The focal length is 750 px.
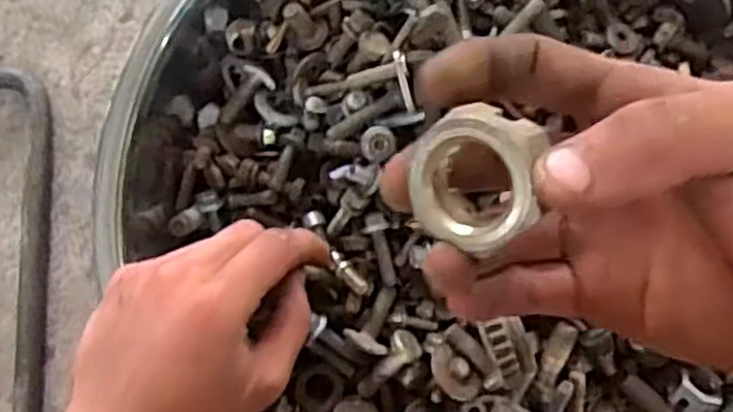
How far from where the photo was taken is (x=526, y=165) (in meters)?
0.193

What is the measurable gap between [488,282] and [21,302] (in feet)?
1.110

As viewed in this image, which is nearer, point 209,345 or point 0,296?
point 209,345

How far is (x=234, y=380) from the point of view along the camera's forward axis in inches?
12.04

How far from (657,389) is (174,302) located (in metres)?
0.250

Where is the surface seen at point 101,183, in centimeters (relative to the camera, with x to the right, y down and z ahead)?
(-12.7, -1.1, 35.2)

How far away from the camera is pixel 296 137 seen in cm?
39.4

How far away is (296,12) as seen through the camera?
0.375 meters

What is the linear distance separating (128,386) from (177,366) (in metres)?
0.024

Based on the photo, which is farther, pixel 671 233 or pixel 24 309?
pixel 24 309

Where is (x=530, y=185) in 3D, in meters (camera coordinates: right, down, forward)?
(0.041, -0.005, 0.194)

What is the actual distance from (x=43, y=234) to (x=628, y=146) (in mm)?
394

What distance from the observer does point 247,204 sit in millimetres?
399

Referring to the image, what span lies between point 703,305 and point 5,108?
428 mm

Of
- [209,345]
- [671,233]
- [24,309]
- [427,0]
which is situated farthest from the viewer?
[24,309]

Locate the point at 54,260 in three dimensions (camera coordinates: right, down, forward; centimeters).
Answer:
(-20.1, 3.5, 47.2)

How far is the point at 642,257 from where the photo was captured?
0.233 metres

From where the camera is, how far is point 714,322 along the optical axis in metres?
0.222

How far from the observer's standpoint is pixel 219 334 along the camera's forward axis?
295 mm

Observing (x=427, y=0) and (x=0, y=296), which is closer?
(x=427, y=0)

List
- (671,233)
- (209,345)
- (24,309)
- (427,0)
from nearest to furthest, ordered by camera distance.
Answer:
(671,233), (209,345), (427,0), (24,309)

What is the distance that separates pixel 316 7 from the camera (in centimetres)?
38.9

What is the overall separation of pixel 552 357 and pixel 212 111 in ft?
0.725
